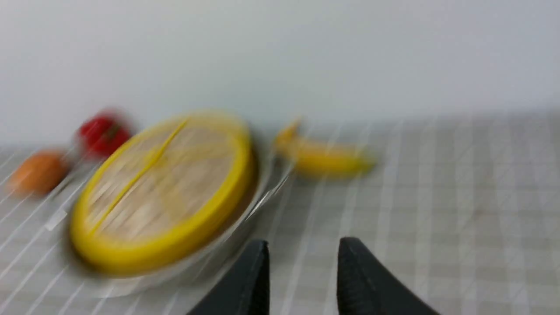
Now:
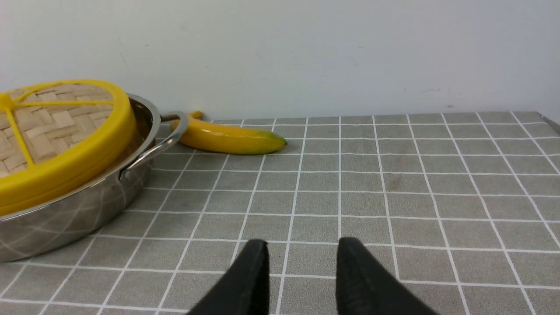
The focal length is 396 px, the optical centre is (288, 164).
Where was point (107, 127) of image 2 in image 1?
[230, 179]
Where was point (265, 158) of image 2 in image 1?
[357, 179]
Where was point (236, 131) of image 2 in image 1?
[327, 160]
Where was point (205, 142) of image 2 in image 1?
[301, 169]
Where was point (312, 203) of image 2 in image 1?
[400, 232]
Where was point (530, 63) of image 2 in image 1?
out of view
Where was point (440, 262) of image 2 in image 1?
[518, 296]
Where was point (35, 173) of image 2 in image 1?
[186, 226]
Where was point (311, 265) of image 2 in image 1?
hidden
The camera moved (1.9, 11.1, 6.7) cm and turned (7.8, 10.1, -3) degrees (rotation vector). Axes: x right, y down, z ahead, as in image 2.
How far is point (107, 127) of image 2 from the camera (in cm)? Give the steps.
In image 1: (230, 179)
Lens distortion: small
Without the rotation = (230, 179) rotated by (-7.8, -10.1, 3) degrees = (152, 230)
Shift in y = 230 - 127 = 103 px
Pixels from centre = 230 - 164 = 66 px
Depth = (focal length * move down - pixels from centre * move ahead) / shift = (396 * 11.1 - 66 * 6.7) / 103 = (4395.6 - 442.2) / 103 = 3953.4 / 103 = 38.4 cm
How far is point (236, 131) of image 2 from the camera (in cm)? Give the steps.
In image 1: (327, 160)
Lens distortion: small
Without the rotation = (327, 160) rotated by (-7.8, -10.1, 3) degrees = (256, 214)
Shift in y = 214 - 131 = 83 px
Pixels from centre = 214 - 164 = 50 px
Depth = (focal length * move down - pixels from centre * move ahead) / shift = (396 * 11.1 - 50 * 6.7) / 83 = (4395.6 - 335) / 83 = 4060.6 / 83 = 48.9 cm
